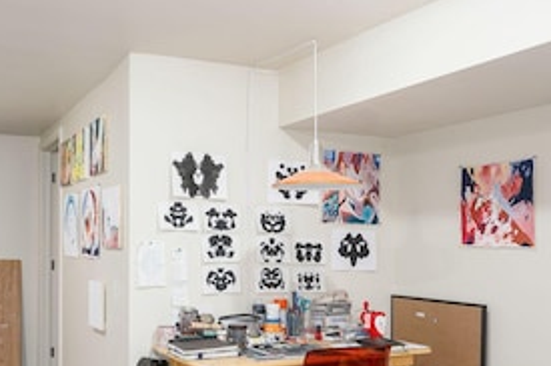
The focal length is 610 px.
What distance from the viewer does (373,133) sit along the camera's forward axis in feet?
12.9

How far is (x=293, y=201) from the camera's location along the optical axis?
3634mm

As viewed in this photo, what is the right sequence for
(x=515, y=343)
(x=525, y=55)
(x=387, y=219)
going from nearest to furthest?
(x=525, y=55) < (x=515, y=343) < (x=387, y=219)

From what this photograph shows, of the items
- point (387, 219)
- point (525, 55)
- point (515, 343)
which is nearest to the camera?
point (525, 55)

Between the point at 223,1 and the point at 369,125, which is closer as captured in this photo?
the point at 223,1

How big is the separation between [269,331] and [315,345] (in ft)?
0.82

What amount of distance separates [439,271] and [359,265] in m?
0.46

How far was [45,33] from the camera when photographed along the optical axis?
282cm

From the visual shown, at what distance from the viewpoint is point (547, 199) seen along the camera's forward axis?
3243mm

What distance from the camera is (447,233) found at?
12.3ft

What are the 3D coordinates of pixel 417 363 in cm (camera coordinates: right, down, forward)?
(83, 108, 373)

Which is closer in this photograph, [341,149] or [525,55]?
[525,55]

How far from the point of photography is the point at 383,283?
398 centimetres

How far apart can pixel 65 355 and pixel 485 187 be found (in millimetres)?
3008

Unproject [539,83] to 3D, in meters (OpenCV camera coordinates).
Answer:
(1.10, -0.42, 2.84)

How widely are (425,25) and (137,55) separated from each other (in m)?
1.41

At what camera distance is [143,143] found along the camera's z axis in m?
3.17

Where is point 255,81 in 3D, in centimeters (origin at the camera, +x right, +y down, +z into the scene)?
(-13, -58, 359)

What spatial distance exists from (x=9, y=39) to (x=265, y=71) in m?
1.44

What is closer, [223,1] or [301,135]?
[223,1]

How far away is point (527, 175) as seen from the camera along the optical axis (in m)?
3.33

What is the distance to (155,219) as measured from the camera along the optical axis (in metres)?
3.18

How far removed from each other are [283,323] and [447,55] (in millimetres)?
1605
